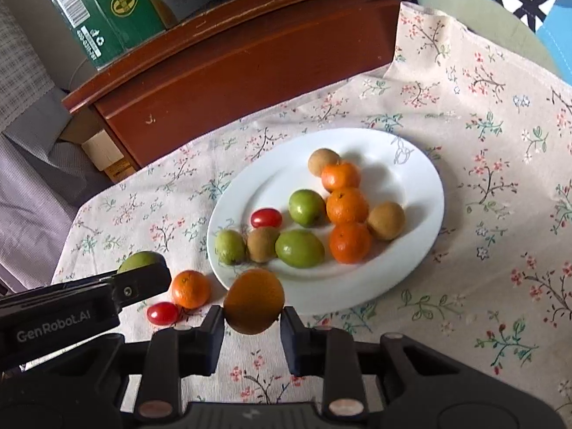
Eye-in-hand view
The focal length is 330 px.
| width of the orange seen at 350,240 | 2.9 cm. |
| which farther the orange seen at 350,240 vs the brown kiwi seen at 263,238 | The brown kiwi. |
| farther from viewpoint the white plate vs the brown fruit seen at 386,218 | The white plate. |
